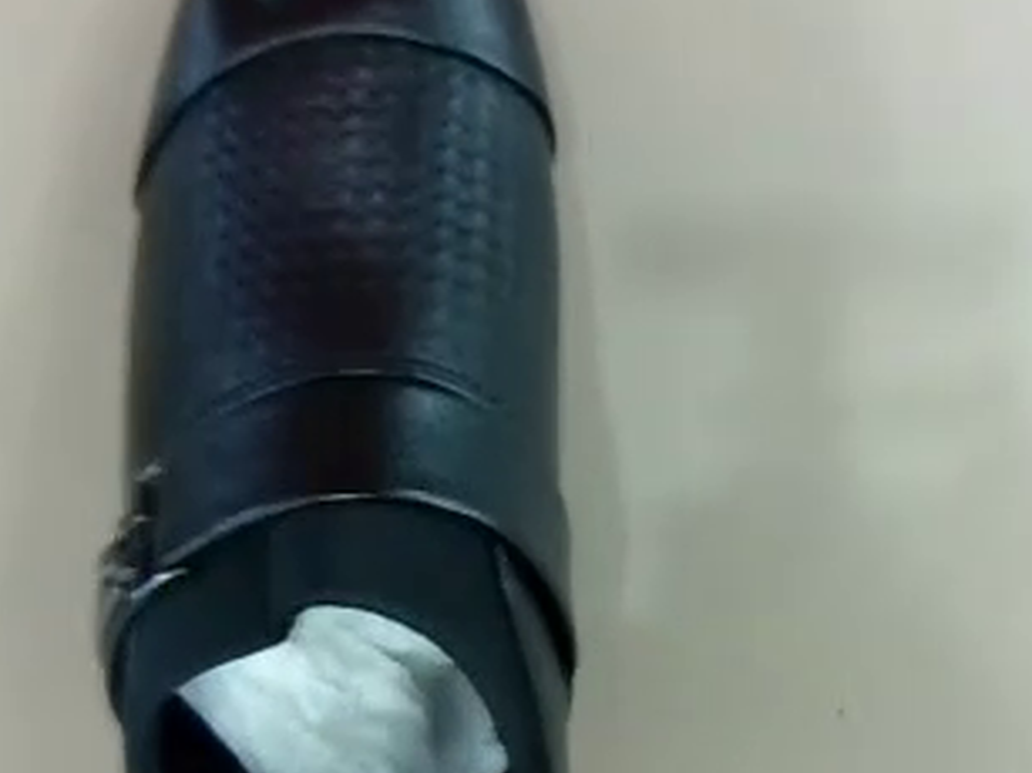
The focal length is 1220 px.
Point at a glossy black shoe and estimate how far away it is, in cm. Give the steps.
Position in the image: (347, 267)
Edges: (129, 516), (559, 506)
Size in pixels = sqrt((559 - 129)^2 + (516 - 506)^2) = 430 px
Physical size ≈ 6.8 cm
Depth = focal length * physical size / size in pixels = 1220 * 6.8 / 430 = 19.3 cm
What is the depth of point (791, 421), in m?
0.260
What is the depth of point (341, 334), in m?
0.179
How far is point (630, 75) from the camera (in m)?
0.255
